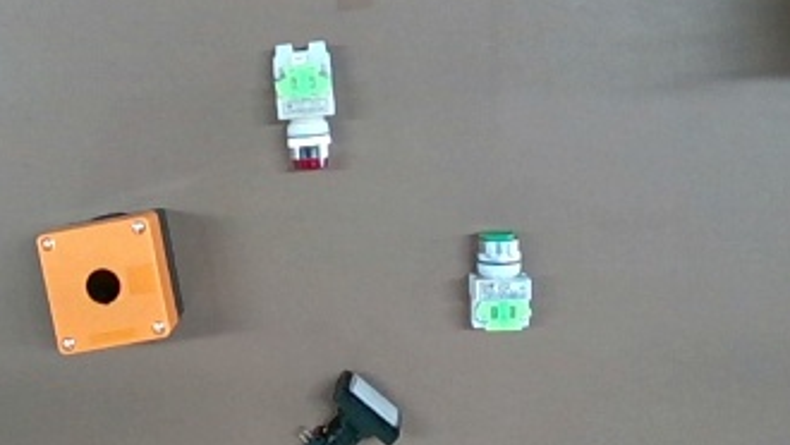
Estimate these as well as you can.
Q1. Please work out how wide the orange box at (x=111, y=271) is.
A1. 80 mm

